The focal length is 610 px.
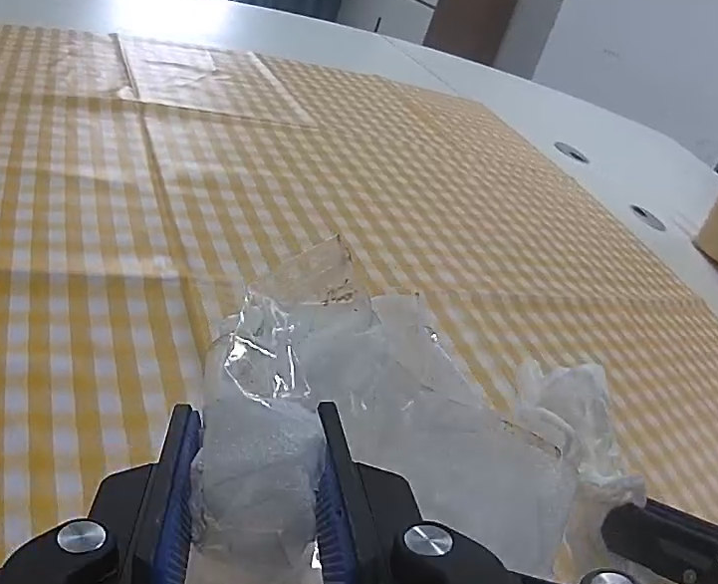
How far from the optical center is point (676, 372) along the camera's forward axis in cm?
48.7

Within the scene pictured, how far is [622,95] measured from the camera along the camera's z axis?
2655 mm

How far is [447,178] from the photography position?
0.645 meters

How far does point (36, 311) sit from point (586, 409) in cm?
26.0

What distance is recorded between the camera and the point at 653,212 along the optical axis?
2.899ft

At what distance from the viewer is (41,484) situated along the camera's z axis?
8.29 inches

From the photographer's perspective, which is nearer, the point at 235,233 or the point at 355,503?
the point at 355,503

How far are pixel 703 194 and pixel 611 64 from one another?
161.2 cm

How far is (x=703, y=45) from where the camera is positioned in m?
2.645

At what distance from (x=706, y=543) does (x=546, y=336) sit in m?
0.290

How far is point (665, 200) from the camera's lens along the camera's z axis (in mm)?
989

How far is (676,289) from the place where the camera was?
2.140 feet

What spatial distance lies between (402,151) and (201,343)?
413 millimetres

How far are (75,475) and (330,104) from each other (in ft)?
1.918

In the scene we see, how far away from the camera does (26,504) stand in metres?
0.200

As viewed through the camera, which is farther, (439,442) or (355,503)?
(439,442)

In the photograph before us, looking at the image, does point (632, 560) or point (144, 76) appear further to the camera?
point (144, 76)

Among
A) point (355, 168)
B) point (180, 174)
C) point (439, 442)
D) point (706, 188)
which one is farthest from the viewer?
point (706, 188)

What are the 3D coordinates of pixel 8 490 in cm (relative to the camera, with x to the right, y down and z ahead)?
(-13.3, 7.9, 20.1)

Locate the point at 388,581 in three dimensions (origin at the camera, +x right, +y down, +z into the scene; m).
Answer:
(0.005, 0.038, 0.075)

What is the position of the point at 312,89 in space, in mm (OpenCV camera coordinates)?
(-54, -254, 741)

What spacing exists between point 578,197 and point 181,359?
2.063 feet

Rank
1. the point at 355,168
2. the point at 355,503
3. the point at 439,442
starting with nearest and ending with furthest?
the point at 355,503 < the point at 439,442 < the point at 355,168
